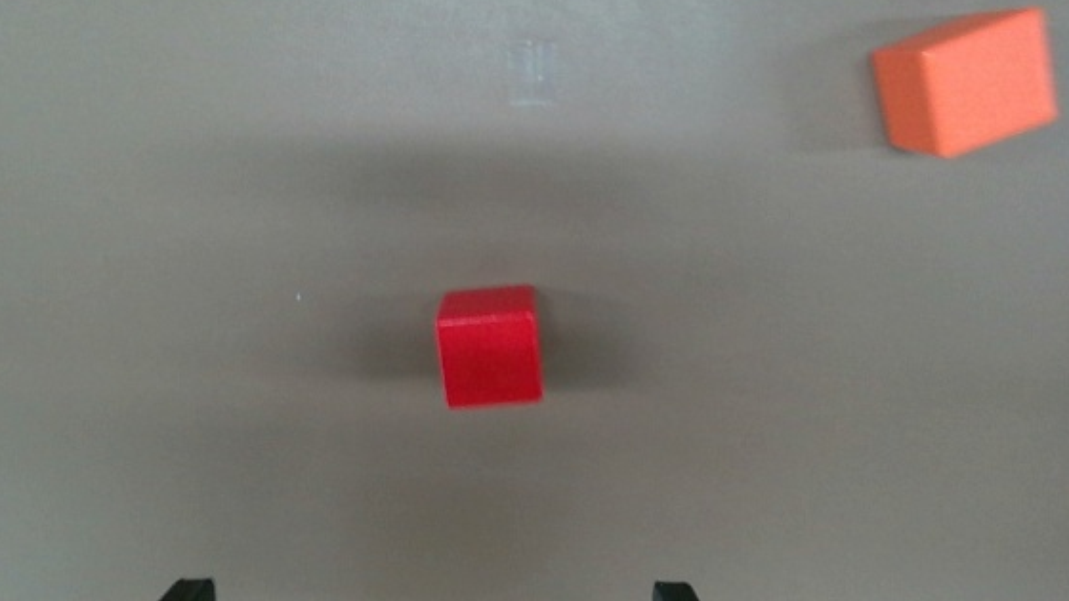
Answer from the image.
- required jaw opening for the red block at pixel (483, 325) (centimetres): 4.8
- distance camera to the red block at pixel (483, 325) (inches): 14.3
